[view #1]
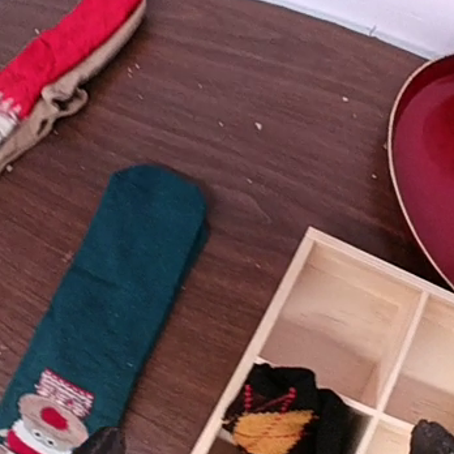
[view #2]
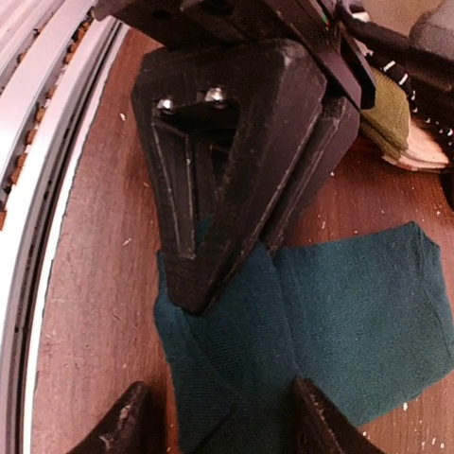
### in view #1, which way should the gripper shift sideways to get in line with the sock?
left

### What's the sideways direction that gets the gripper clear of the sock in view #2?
left

